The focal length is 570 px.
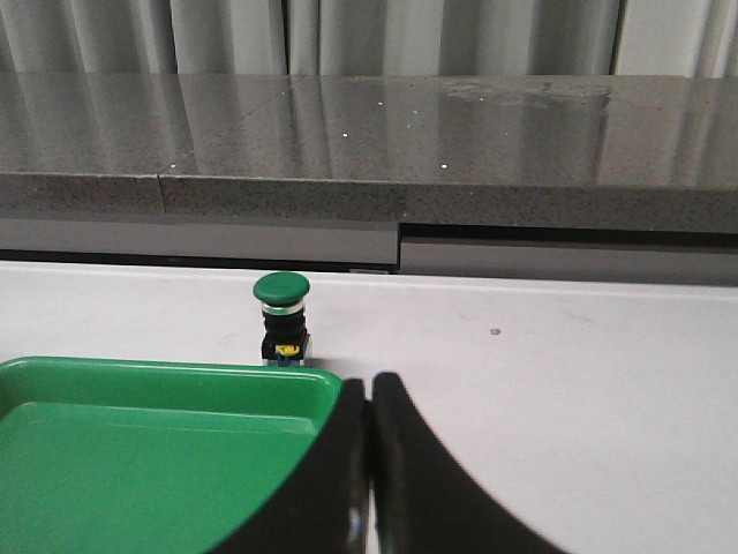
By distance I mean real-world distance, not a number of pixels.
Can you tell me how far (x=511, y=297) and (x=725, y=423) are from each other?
19.1cm

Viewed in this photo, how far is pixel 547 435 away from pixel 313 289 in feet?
0.828

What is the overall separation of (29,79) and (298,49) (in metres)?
0.460

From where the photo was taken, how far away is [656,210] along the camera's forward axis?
1.618 feet

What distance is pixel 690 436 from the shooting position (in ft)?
1.188

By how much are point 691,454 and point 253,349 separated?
309mm

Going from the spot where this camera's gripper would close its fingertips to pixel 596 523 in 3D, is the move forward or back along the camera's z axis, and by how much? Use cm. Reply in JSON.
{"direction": "forward", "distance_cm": 18.9}

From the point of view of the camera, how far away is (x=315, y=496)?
7.2 cm

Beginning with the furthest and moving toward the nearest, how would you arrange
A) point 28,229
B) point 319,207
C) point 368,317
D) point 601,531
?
point 28,229
point 319,207
point 368,317
point 601,531

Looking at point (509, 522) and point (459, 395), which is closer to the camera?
point (509, 522)

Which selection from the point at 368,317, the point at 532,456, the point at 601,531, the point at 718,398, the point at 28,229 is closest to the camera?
the point at 601,531

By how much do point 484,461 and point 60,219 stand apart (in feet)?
1.531

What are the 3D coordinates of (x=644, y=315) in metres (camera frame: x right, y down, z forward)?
(0.237, 0.044, 0.487)

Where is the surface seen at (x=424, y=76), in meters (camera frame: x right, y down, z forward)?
(0.100, -0.312, 0.953)

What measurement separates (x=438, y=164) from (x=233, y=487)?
0.352 metres

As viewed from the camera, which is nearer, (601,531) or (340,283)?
(601,531)

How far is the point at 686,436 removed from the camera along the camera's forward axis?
0.362 metres

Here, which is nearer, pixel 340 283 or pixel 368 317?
pixel 368 317

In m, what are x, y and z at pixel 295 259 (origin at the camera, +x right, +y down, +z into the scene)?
(-0.070, -0.005, 0.573)

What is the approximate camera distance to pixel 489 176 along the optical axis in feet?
1.711

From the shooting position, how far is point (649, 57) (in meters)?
1.001

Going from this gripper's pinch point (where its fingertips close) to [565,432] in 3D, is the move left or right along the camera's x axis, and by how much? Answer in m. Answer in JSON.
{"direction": "right", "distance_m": 0.126}

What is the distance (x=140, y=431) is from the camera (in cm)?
37.0

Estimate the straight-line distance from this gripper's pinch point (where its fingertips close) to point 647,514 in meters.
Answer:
0.266

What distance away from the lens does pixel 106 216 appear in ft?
1.838

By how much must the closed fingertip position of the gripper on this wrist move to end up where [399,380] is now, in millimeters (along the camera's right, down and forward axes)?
(4, -10, -9)

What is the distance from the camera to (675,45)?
990 millimetres
